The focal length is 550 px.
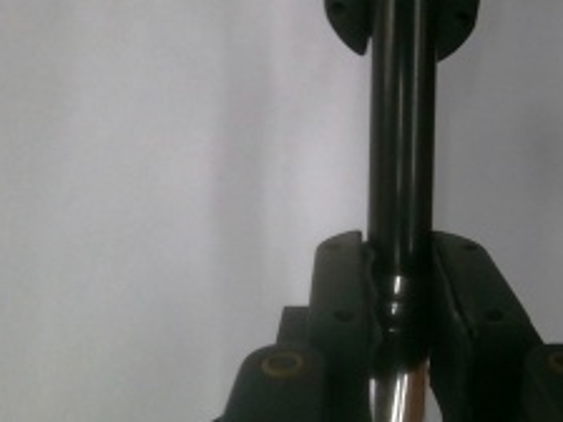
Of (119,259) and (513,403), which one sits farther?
(119,259)

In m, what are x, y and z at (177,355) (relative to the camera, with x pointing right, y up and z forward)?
(-0.028, -0.040, 0.152)

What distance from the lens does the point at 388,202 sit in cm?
8.4

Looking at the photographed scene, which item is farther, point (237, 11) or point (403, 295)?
point (237, 11)

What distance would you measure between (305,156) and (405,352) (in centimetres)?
8.4

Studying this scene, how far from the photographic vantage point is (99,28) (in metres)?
0.167

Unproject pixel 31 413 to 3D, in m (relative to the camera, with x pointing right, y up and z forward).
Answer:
(-0.067, -0.055, 0.152)

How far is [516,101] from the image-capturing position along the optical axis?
15.9 centimetres

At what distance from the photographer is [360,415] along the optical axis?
7.0 cm

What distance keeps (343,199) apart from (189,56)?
0.199 feet

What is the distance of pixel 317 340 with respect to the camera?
72 millimetres

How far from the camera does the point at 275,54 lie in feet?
0.537

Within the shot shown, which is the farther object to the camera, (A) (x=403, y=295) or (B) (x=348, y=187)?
(B) (x=348, y=187)

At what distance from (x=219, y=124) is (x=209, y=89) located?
0.011 metres

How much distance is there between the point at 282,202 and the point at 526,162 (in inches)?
2.88

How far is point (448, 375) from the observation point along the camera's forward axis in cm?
7.7

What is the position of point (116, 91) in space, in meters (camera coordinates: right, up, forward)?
(-0.046, 0.034, 0.164)

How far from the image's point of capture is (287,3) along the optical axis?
16.6 centimetres

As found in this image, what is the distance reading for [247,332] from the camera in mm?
152

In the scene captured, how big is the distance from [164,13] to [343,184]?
0.072 metres

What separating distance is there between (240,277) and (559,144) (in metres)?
0.102
